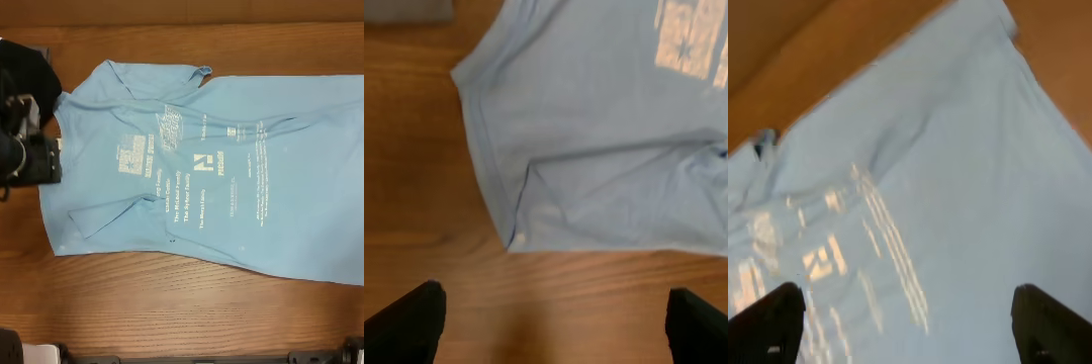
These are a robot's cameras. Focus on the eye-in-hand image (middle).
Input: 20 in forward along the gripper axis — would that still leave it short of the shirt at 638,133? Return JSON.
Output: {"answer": false}
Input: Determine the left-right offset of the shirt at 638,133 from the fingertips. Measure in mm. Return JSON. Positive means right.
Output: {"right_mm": 72}
